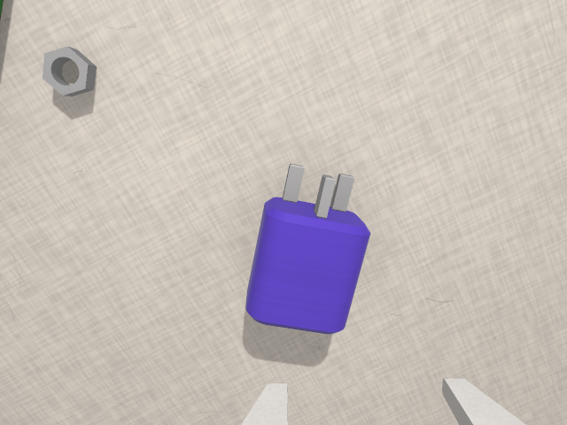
What's the camera depth reading for the nut located at (x=56, y=71)? Answer: About 153 mm.
What's the camera depth reading for point (x=448, y=17)? Answer: About 161 mm.
What's the camera depth reading for the plug located at (x=307, y=258)? Answer: About 149 mm.
What's the camera depth reading for point (x=365, y=155)? Answer: About 174 mm.
